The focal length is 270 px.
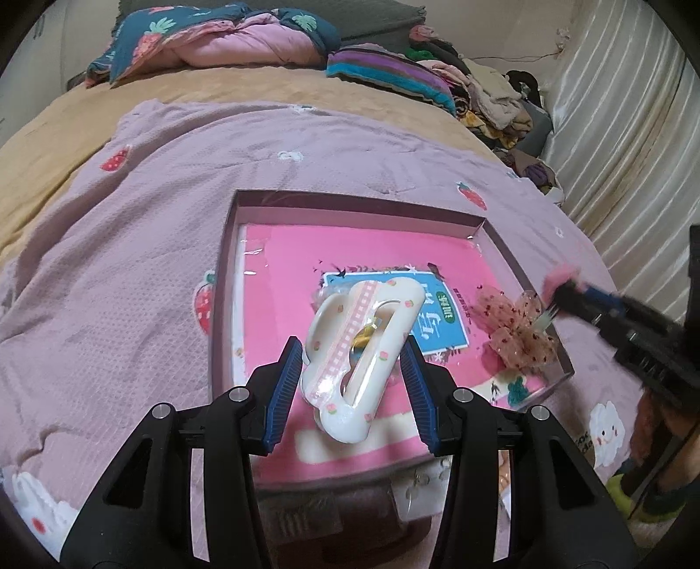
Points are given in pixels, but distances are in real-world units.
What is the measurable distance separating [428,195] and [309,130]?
224 mm

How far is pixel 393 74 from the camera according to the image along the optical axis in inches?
33.44

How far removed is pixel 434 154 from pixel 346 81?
2.105 feet

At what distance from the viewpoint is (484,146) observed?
0.781m

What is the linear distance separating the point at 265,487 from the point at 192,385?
80 millimetres

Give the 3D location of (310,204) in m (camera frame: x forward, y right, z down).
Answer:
(0.250, -0.037, -0.071)

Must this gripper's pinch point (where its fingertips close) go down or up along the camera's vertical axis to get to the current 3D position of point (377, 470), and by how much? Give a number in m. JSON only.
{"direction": "down", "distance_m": 0.069}

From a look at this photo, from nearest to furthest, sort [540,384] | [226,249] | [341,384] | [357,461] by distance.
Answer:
[341,384]
[357,461]
[226,249]
[540,384]

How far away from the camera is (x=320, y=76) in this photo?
805 mm

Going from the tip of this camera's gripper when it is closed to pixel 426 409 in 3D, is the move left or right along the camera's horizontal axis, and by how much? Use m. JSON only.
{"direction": "right", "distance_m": 0.024}

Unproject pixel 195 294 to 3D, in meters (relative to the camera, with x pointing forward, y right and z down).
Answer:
(0.181, -0.117, 0.012)

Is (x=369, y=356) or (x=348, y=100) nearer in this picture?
(x=369, y=356)

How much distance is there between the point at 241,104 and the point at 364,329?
0.489 metres

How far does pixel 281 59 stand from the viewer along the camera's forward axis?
0.814 metres

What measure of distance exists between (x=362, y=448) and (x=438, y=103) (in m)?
1.272

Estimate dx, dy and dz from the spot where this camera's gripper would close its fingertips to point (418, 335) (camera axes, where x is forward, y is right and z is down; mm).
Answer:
(87, 58, 12)

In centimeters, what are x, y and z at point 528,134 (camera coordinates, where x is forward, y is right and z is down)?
(137.3, 125.5, -101.4)

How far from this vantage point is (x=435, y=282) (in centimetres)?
26.1

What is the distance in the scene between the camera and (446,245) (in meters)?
0.311

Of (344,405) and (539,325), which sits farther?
(539,325)

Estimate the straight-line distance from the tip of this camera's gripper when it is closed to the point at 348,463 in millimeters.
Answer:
81

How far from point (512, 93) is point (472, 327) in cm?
199.0

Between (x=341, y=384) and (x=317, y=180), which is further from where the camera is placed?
(x=317, y=180)

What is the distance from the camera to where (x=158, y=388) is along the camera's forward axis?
13.2 centimetres

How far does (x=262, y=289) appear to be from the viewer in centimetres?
20.5

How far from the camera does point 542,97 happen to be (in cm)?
126.9

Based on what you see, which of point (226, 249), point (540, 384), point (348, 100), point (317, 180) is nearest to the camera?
point (226, 249)
